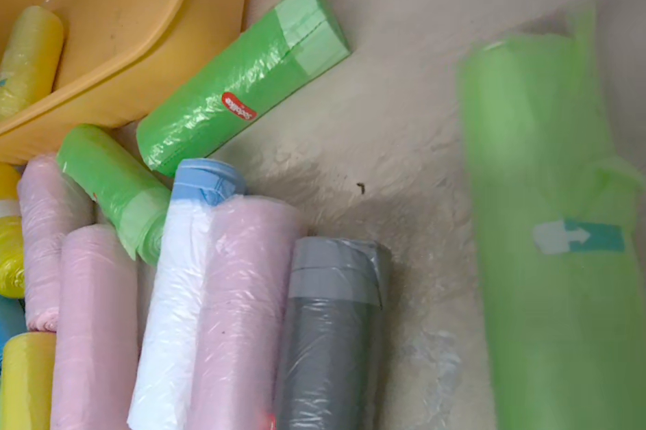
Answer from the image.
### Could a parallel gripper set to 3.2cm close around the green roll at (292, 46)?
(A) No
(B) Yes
A

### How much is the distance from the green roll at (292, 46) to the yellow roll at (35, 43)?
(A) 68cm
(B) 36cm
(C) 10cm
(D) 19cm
B

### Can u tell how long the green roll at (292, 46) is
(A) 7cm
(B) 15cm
B

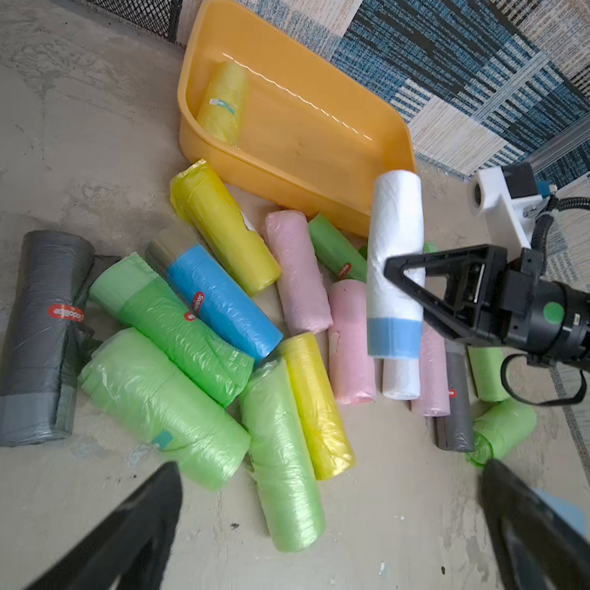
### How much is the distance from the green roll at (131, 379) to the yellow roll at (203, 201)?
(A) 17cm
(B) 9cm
A

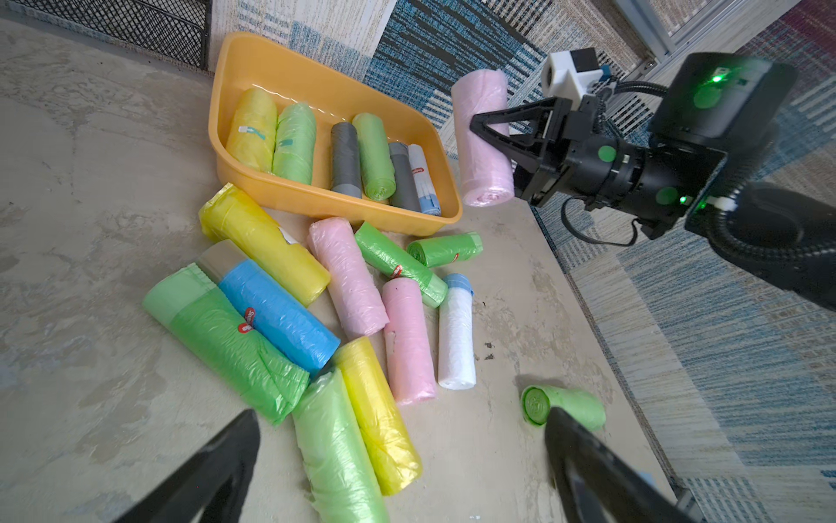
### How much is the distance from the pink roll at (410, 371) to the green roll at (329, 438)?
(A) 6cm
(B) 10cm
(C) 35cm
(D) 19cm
B

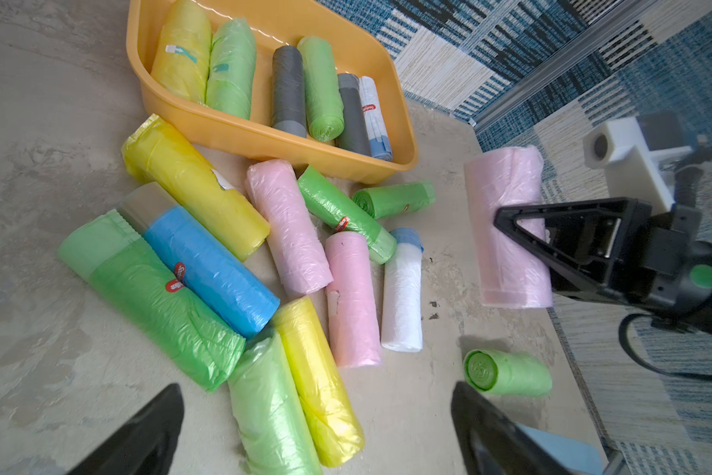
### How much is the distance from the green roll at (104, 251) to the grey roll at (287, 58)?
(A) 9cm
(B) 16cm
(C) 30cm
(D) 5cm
C

